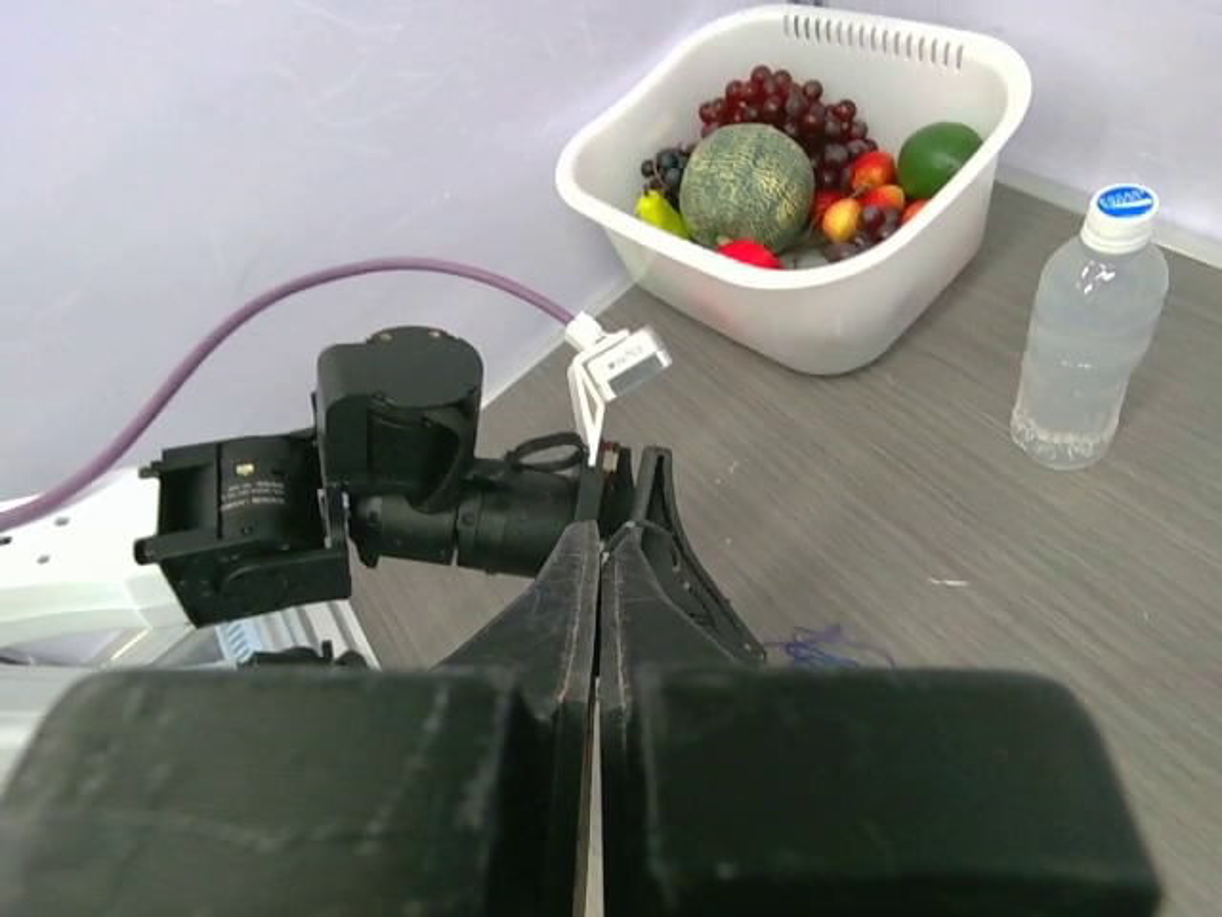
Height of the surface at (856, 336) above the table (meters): 0.057
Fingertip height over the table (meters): 0.391
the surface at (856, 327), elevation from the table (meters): 0.069
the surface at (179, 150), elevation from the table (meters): 0.318
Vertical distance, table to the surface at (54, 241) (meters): 0.318
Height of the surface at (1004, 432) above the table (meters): 0.000
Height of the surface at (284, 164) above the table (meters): 0.267
